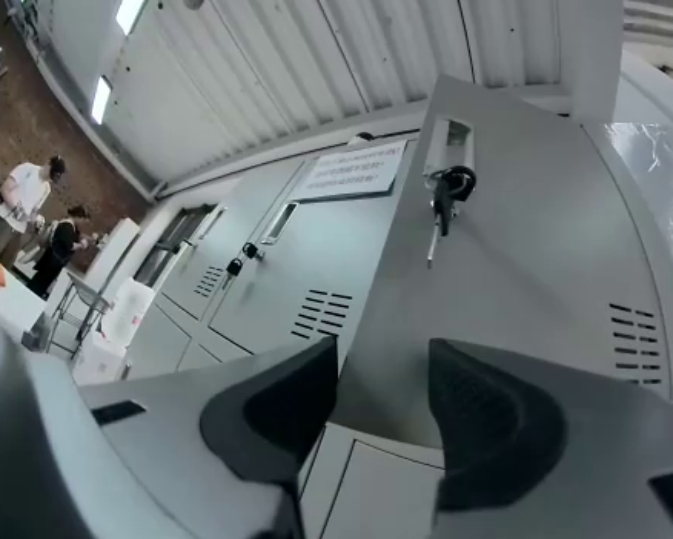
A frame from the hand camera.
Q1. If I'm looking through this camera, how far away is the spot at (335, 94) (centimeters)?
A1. 133.7

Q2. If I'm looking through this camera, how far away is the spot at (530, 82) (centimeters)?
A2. 73.3

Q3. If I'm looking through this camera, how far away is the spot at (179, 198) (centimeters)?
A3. 339.1

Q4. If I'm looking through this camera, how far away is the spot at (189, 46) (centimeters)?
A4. 127.3

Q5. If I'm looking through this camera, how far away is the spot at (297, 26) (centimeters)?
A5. 98.0

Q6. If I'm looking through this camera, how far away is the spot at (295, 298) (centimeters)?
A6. 31.2

